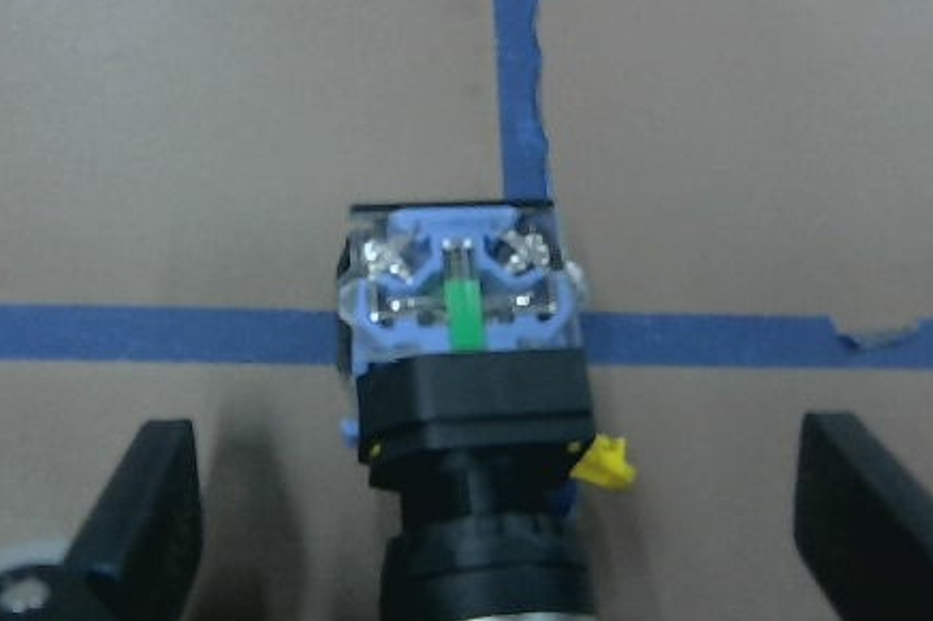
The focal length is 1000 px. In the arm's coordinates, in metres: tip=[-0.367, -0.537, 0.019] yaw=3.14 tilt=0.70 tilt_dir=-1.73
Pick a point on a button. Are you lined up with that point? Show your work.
Button: pixel (462, 400)
Going straight down, the gripper lands at: (495, 448)
Offset right in the image ≈ -0.008 m
Offset up in the image ≈ 0.001 m
Image right, in the arm's axes = (cos(yaw), sin(yaw)) = (cos(3.14), sin(3.14)) = (-1.000, 0.002)
Image up, in the arm's axes = (-sin(yaw), cos(yaw)) = (-0.002, -1.000)
Move = offset right * image right + offset up * image up = -0.008 * (-1.000, 0.002) + 0.001 * (-0.002, -1.000) = (0.008, -0.001) m
New position = tip + move = (-0.367, -0.537) + (0.008, -0.001) = (-0.359, -0.538) m
Distance to move = sqrt(0.008^2 + (-0.001)^2) = 0.008 m
Lined up (within 0.02 m)? 0.008 < 0.02, so yes
